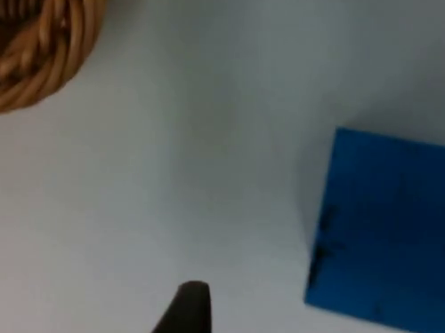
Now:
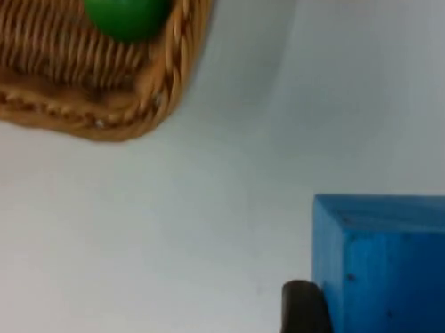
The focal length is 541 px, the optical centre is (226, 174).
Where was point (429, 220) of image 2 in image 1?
on the gripper
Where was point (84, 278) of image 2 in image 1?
[79, 287]
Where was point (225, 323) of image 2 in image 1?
[277, 309]
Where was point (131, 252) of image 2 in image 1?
[128, 242]
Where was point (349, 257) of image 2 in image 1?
moved
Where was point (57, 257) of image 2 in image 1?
[38, 267]
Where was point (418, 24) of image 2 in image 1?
out of view
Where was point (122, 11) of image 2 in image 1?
out of view
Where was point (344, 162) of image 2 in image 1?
[402, 35]
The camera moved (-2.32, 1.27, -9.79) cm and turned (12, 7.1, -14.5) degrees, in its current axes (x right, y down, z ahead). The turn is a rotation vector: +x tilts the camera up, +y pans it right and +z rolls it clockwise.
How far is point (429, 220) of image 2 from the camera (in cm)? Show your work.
Match in image 1: it moves with the camera, so can't triangulate
Estimated depth ~ 10.3 cm
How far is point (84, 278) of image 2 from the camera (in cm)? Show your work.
Match in image 1: (79, 287)
Lens distortion: small
Without the rotation = (79, 287) rotated by (-12, -7.1, 14.5) degrees = (-50, 365)
Shift in x = -50 - 84 = -134 px
Pixels from centre = -50 - 226 = -276 px
Depth = (focal length * move right - pixels from centre * move ahead) / shift = (541 * (-2.32) - (-276) * (-9.79)) / (-134) = (-1255.12 - 2702.04) / (-134) = -3957.16 / (-134) = 29.5 cm
